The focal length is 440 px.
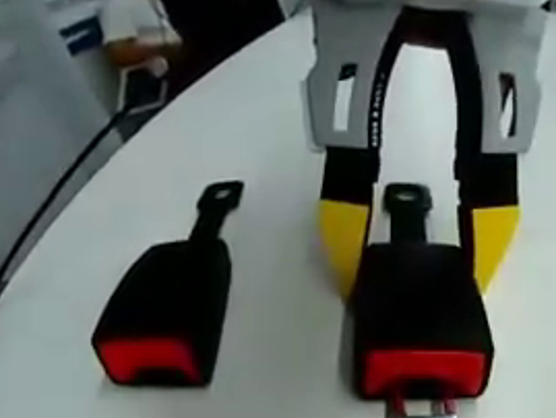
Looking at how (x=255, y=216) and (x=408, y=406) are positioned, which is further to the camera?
(x=255, y=216)

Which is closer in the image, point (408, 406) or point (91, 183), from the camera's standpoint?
point (408, 406)

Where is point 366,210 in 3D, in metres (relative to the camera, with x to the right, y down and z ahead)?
(0.036, 0.000, 0.179)

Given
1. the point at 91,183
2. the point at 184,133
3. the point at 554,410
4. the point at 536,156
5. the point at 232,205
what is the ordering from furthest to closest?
the point at 184,133 → the point at 91,183 → the point at 536,156 → the point at 232,205 → the point at 554,410

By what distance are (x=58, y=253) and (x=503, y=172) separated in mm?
277

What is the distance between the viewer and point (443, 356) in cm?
13.5

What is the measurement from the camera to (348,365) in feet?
0.56

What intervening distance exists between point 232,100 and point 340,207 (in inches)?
12.81

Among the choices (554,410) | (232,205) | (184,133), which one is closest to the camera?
(554,410)

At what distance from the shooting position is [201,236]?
9.24 inches

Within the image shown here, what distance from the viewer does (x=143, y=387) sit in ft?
0.58

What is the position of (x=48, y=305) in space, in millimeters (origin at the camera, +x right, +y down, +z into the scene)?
(-143, 46, 238)

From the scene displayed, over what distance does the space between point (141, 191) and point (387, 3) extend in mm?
233

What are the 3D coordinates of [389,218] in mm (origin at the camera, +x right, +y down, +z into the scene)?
(64, 5, 250)

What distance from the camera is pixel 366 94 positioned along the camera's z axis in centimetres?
16.7

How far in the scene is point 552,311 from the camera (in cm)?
17.4

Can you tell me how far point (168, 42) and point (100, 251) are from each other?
1571mm

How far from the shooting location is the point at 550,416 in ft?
0.42

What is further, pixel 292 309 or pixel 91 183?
pixel 91 183

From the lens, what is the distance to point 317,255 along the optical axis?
0.23m

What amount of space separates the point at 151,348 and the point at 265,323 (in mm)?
56

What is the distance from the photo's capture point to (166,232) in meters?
0.27

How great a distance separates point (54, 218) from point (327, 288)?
250 mm
